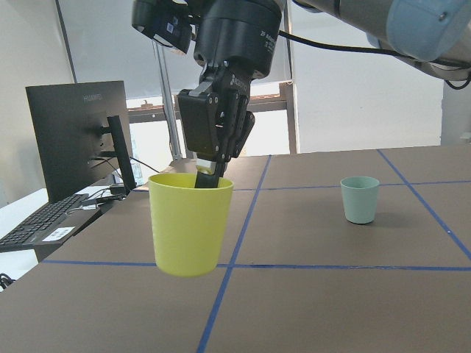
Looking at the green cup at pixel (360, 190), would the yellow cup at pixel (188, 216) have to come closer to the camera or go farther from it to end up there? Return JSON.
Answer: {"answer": "farther"}
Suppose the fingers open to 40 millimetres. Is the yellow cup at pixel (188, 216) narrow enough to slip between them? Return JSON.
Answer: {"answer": false}
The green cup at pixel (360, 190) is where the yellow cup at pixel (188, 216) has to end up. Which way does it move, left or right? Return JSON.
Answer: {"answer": "right"}
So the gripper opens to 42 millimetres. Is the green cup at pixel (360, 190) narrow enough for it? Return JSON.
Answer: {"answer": false}
